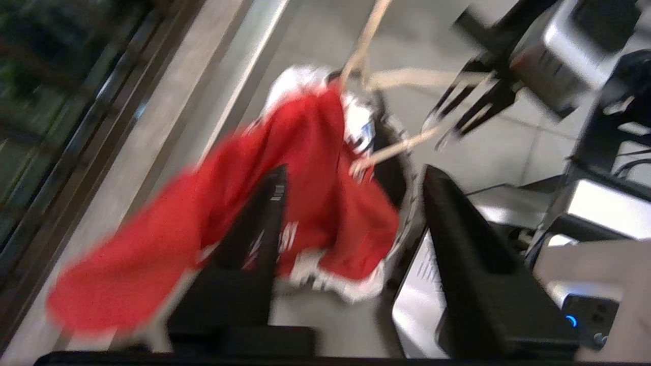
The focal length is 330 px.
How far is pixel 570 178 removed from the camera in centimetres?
47.5

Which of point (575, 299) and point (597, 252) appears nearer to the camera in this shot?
point (597, 252)

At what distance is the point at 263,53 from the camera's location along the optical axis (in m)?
1.044

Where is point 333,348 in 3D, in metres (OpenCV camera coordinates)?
(0.016, 0.433, 0.887)

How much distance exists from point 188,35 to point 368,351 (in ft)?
3.043

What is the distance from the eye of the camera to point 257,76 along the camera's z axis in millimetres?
1060

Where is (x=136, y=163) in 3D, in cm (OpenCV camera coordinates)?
(-43.6, -5.2, 75.4)

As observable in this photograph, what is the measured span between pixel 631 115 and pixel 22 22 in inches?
38.10

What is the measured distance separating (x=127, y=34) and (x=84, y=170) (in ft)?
1.036

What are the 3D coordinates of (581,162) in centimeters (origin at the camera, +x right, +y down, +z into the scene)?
(36.4, -3.5, 47.3)

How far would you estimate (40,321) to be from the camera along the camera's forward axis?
690 millimetres

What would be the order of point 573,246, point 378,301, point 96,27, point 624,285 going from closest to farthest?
point 624,285 → point 573,246 → point 96,27 → point 378,301

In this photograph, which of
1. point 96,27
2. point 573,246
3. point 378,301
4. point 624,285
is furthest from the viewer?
point 378,301

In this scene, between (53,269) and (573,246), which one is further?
(53,269)

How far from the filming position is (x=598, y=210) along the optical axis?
0.452m

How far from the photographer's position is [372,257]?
54.9cm

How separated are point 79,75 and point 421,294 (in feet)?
2.695

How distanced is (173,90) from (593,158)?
2.727 feet

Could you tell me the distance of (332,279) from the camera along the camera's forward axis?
593 mm

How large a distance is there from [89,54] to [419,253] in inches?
31.46

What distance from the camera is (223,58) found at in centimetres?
86.6

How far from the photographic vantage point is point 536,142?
93.9cm
